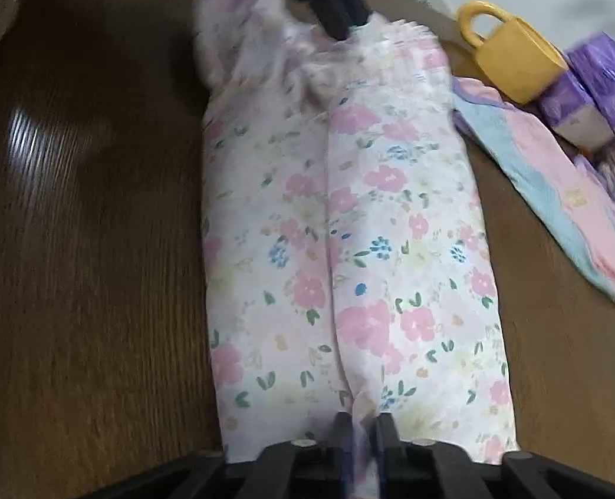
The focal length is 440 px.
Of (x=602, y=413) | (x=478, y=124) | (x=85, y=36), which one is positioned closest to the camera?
(x=85, y=36)

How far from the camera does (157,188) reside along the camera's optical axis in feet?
0.654

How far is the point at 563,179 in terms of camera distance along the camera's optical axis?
0.403 metres

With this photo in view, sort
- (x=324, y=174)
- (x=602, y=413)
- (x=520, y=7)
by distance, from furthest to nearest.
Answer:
(x=520, y=7), (x=602, y=413), (x=324, y=174)

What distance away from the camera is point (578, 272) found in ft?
1.142

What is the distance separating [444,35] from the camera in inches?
19.20

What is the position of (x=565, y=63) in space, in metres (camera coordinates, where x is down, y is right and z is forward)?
(-0.248, 0.309, 0.449)

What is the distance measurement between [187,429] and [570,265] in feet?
1.142

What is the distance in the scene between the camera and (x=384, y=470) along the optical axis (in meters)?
0.094

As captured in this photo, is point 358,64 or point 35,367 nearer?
point 35,367

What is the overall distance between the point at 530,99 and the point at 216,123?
43.1 cm

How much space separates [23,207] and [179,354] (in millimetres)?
100

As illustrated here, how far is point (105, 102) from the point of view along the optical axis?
0.704ft

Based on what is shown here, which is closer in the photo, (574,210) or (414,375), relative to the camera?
(414,375)

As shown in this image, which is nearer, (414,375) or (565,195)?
(414,375)

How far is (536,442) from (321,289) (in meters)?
0.173

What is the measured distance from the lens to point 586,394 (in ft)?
0.886

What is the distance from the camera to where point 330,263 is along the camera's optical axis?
17.9 centimetres

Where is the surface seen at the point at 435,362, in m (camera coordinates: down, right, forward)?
(0.044, 0.050, 0.164)

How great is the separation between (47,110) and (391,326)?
0.673ft

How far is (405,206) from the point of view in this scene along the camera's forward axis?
0.193 meters

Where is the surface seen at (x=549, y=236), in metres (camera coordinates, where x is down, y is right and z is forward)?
(-0.017, 0.213, 0.351)
